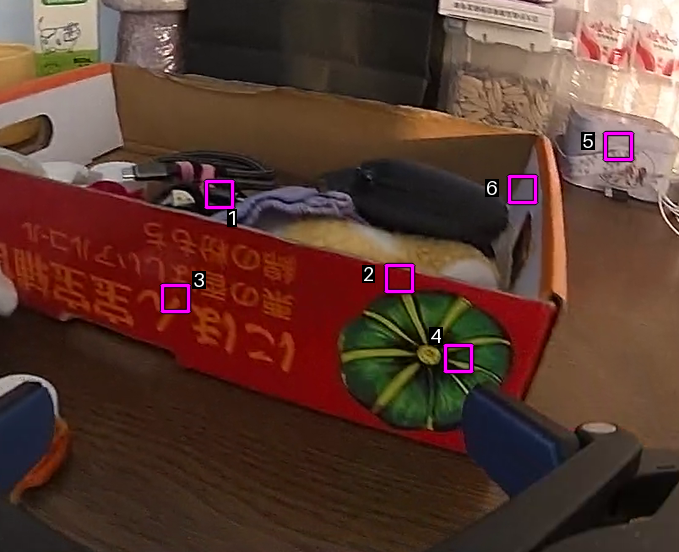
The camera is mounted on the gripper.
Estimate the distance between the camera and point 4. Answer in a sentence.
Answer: It's about 8.2 inches away.
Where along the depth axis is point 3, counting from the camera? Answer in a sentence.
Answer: Its depth is about 9.1 inches.
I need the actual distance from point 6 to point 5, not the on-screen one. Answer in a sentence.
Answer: My estimate is 7.8 inches.
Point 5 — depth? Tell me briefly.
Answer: Roughly 20.2 inches.
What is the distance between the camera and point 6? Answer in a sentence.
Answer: Point 6 sits about 15.0 inches away.
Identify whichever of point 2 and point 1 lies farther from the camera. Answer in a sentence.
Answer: Point 1 is the farther one.
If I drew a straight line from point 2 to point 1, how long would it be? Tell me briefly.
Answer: Close to 7.4 inches.
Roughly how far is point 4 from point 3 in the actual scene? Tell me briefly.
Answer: Just about 4.2 inches.
